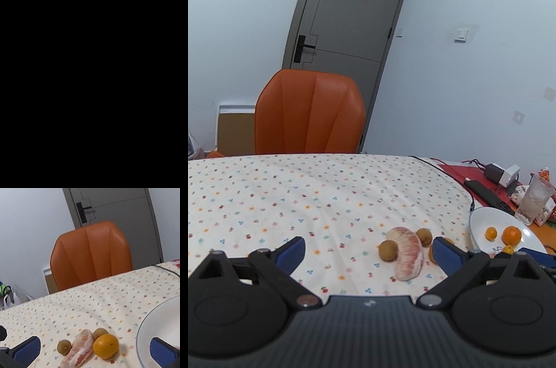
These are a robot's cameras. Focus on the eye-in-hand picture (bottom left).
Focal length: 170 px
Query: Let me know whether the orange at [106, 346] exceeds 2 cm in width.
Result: Yes
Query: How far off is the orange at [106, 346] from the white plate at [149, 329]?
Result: 6.9 cm
